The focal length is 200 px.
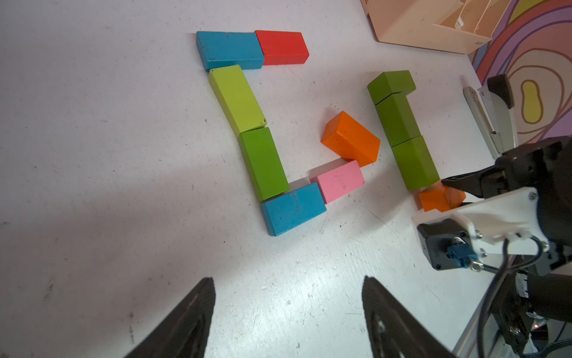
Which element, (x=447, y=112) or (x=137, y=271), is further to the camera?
(x=447, y=112)

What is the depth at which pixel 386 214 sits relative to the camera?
0.830 ft

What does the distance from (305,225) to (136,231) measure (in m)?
0.140

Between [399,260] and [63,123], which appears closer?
[63,123]

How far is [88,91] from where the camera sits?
0.151 m

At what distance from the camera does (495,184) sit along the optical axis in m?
0.200

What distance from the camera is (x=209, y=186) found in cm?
17.2

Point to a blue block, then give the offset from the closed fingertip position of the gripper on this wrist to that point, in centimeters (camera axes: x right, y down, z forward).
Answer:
(293, 207), offset (0.5, -2.3, 8.8)

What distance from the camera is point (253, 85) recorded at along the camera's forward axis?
0.212m

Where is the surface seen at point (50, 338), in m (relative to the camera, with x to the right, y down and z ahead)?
(-0.138, 0.089, 0.117)

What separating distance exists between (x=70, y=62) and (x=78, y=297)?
15.6cm

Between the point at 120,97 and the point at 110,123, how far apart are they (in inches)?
0.86

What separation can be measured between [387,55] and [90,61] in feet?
1.245

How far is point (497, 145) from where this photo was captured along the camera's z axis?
16.05 inches

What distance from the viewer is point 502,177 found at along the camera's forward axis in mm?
194

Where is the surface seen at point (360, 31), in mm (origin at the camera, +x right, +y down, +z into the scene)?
(116, -215, 317)

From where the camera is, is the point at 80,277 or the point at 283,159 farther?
the point at 283,159

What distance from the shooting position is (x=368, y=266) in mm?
223
